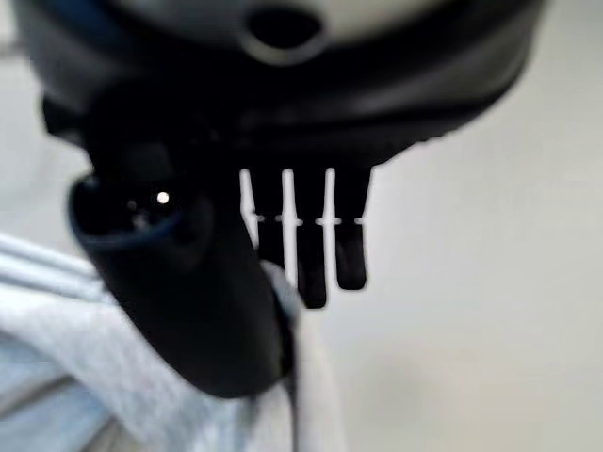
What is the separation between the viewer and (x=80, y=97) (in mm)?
48

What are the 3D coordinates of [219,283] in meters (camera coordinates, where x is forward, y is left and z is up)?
(0.062, 0.018, -0.011)

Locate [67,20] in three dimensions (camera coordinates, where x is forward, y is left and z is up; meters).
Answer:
(0.040, 0.034, 0.031)

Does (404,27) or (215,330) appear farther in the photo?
(215,330)

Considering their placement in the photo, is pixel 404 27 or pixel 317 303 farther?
pixel 317 303

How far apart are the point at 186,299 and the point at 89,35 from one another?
1.90 inches

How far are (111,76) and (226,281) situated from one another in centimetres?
4.2

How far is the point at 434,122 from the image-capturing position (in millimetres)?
59

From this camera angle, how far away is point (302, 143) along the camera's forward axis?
5.8 centimetres

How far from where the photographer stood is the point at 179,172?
0.181 ft

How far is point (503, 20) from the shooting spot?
45mm

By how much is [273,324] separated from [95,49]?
0.234 feet

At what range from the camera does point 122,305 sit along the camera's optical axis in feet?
0.204

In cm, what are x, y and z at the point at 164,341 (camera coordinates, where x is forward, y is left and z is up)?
(6.8, 3.3, -2.5)

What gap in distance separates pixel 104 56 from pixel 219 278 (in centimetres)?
4.3

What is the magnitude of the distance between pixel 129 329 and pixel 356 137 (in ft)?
0.452

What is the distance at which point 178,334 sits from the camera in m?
0.067

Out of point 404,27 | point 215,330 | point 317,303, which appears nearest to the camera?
point 404,27

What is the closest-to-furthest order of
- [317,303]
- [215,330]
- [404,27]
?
1. [404,27]
2. [215,330]
3. [317,303]

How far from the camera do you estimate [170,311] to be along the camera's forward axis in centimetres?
6.2

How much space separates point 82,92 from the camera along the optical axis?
1.87 inches

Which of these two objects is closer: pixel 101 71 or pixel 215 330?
pixel 101 71

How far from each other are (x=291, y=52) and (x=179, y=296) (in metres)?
0.051
